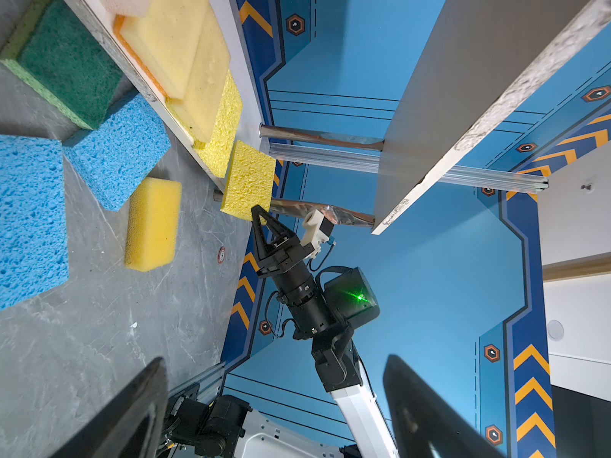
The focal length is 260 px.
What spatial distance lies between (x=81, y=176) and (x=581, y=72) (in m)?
0.91

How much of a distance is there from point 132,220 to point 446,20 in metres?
0.42

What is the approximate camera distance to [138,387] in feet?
0.23

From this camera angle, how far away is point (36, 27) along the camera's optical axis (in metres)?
0.16

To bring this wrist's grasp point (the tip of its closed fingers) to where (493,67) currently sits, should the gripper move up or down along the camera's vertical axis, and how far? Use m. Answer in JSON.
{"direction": "up", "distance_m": 0.152}

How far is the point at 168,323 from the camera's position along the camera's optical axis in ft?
1.41

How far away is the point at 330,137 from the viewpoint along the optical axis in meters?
0.55

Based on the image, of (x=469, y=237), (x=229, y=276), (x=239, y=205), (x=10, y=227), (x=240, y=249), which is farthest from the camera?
(x=469, y=237)

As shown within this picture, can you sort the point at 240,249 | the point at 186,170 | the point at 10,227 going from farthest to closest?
1. the point at 240,249
2. the point at 186,170
3. the point at 10,227

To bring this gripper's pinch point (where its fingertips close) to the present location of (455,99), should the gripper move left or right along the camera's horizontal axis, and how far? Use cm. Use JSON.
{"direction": "right", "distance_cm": 14.3}

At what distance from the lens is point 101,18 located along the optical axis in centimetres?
16.1

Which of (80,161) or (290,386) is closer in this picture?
(80,161)

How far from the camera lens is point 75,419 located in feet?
0.87

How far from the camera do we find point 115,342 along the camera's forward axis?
0.31 metres

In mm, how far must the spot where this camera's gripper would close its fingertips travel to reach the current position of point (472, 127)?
210

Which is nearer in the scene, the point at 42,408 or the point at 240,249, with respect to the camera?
the point at 42,408

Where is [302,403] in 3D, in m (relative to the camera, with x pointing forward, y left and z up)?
(0.786, 0.014, -0.491)

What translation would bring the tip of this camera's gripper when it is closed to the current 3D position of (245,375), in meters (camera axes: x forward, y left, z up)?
(0.711, 0.182, -0.385)

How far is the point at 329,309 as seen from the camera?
39.2 centimetres

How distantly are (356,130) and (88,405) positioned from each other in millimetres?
878

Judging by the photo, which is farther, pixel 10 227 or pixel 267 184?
pixel 267 184

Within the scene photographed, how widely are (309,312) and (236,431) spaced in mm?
265

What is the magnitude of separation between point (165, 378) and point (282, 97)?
814mm

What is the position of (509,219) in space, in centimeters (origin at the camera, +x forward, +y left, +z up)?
(94.0, -67.2, 3.0)

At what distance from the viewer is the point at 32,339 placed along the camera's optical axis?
0.673 feet

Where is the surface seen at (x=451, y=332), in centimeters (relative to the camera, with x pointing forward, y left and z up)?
(84.3, -43.7, -29.4)

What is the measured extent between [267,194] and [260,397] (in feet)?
2.16
